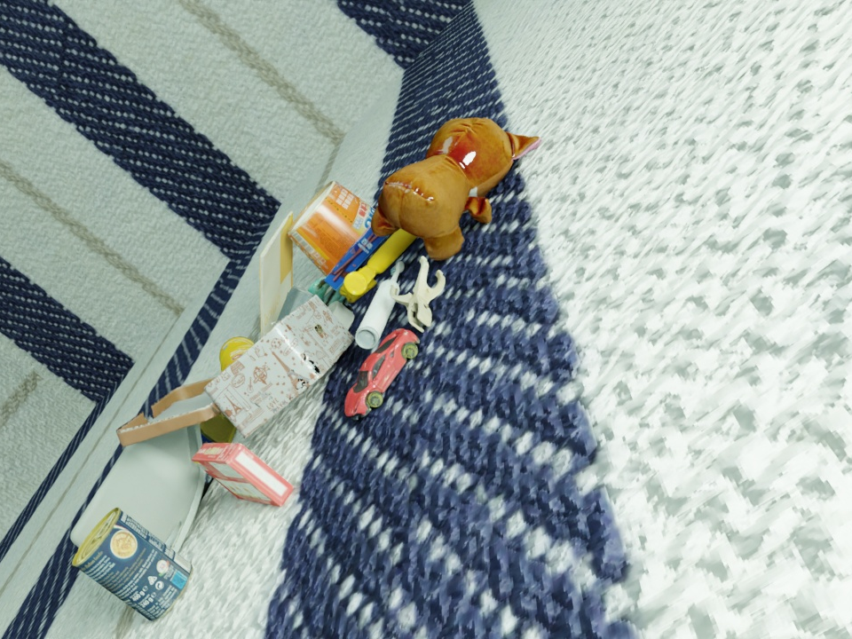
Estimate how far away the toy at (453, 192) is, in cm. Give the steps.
Edges: (505, 130), (427, 256)
Actual span ~ 17.3 cm
Span in pixels = sqrt((505 - 427)**2 + (256 - 130)**2) = 148 px
Focal length ~ 810 px
Distance from the camera = focal length * actual span / span in pixels = 810 * 17.3 / 148 = 94.7 cm
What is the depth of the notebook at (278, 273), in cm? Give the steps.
Edges: (292, 212), (260, 335)
Actual span ~ 21.8 cm
Span in pixels = sqrt((292 - 260)**2 + (335 - 212)**2) = 127 px
Distance from the camera = focal length * actual span / span in pixels = 810 * 21.8 / 127 = 139.0 cm
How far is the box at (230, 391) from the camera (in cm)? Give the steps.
Edges: (124, 446), (328, 308)
Actual span ~ 29.8 cm
Span in pixels = sqrt((328 - 124)**2 + (446 - 308)**2) = 246 px
Distance from the camera = focal length * actual span / span in pixels = 810 * 29.8 / 246 = 98.1 cm
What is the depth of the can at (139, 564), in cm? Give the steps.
Edges: (91, 530), (180, 595)
Actual span ~ 12.1 cm
Span in pixels = sqrt((180 - 91)**2 + (595 - 530)**2) = 110 px
Distance from the camera = focal length * actual span / span in pixels = 810 * 12.1 / 110 = 89.1 cm
